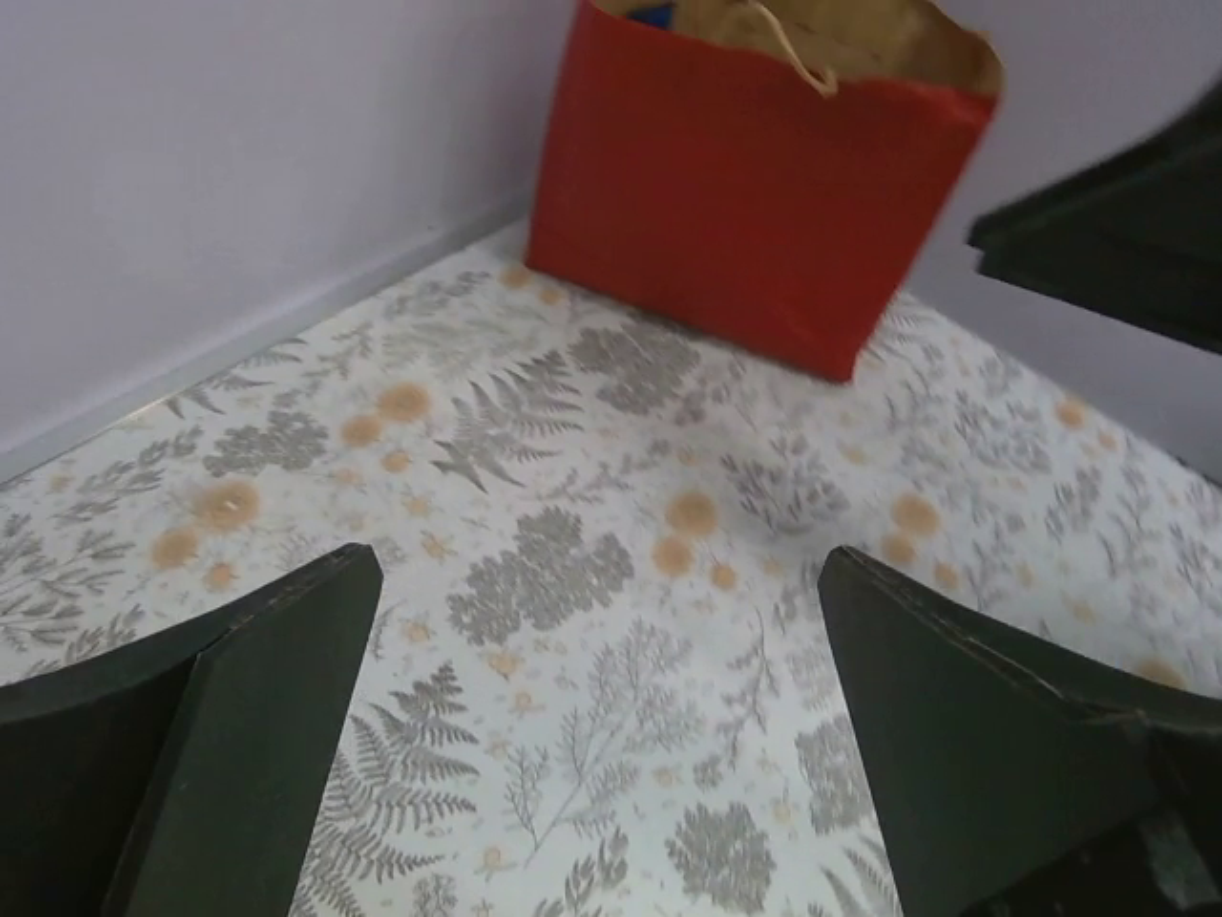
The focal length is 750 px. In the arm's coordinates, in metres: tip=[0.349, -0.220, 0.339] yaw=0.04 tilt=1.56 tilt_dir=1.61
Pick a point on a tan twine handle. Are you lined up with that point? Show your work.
Tan twine handle: at (825, 85)
Where the gripper would land, going straight down: (515, 878)
Gap right in the picture ~ 0.142 m
Gap up in the picture ~ 0.381 m
Picture right, in the arm's axes = (cos(yaw), sin(yaw)) = (cos(0.04), sin(0.04)) = (0.999, 0.040)
Picture up, in the arm's axes = (-sin(yaw), cos(yaw)) = (-0.040, 0.999)
Move = gap right * picture right + gap up * picture up = 0.142 * (0.999, 0.040) + 0.381 * (-0.040, 0.999) = (0.127, 0.386) m
Target = tip + move = (0.349, -0.220) + (0.127, 0.386) = (0.476, 0.166) m
Length of the move = sqrt(0.127**2 + 0.386**2) = 0.406 m
Lined up (within 0.02 m)? 0.406 >= 0.02, so no
